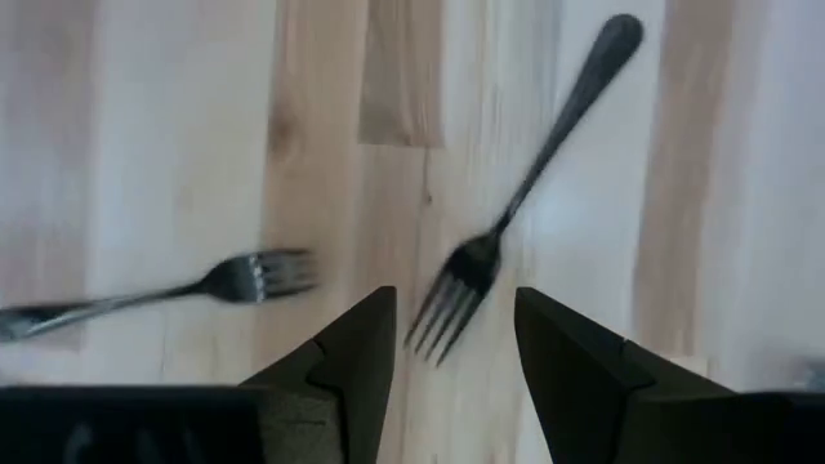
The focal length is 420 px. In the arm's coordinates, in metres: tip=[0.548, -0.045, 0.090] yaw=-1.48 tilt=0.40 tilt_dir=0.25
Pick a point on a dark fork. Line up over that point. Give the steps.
Dark fork: at (476, 262)
Going straight down, the gripper lands at: (451, 280)
Error right in the image ≈ 0.012 m
Error up in the image ≈ 0.009 m
Image right, in the arm's axes = (cos(yaw), sin(yaw)) = (cos(-1.48), sin(-1.48)) = (0.091, -0.996)
Image up, in the arm's axes = (-sin(yaw), cos(yaw)) = (0.996, 0.091)
Move = error right × image right + error up × image up = 0.012 × (0.091, -0.996) + 0.009 × (0.996, 0.091) = (0.010, -0.011) m
New position = tip + move = (0.548, -0.045) + (0.010, -0.011) = (0.558, -0.056) m
Distance to move = √(0.010² + (-0.011)²) = 0.015 m
Lined up already (within 0.02 m)? 0.015 < 0.02, so yes
